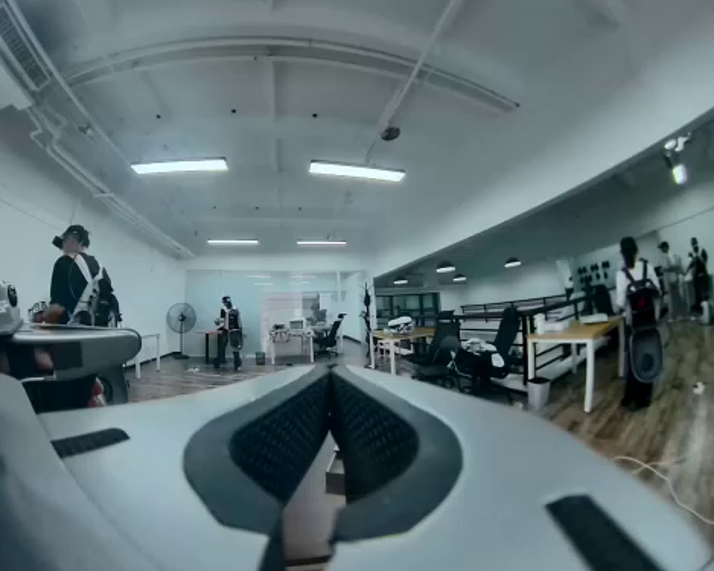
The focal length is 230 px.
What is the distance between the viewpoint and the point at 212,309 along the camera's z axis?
518.8cm

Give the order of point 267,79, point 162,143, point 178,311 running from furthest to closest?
point 178,311 > point 162,143 > point 267,79

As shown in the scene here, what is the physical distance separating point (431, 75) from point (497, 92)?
83.2 cm

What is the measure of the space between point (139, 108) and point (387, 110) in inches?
120.66

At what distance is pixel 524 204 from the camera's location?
2227mm

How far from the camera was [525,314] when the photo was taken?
7.998ft

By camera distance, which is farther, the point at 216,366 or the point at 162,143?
the point at 216,366

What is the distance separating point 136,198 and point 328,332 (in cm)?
513.5

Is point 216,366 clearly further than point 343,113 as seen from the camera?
Yes

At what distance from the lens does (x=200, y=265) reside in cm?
523.2

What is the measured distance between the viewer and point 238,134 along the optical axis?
7.977 feet

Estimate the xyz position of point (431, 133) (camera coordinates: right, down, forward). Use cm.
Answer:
(107.6, -205.6, 271.6)

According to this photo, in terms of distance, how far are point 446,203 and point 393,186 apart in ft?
3.851

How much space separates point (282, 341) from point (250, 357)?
3.214ft

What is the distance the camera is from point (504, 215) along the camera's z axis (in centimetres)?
250.6

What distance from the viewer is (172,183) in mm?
3131

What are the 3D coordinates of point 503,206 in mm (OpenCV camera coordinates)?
(1817, -923, 2510)

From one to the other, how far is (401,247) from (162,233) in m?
5.001

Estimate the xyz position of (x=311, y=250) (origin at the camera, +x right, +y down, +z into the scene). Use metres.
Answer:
(-1.203, -0.920, 5.938)

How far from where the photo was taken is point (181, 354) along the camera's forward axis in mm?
4865

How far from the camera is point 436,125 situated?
255.6 centimetres

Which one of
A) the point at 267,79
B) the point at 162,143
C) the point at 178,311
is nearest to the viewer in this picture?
the point at 267,79

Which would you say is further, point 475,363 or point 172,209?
point 172,209
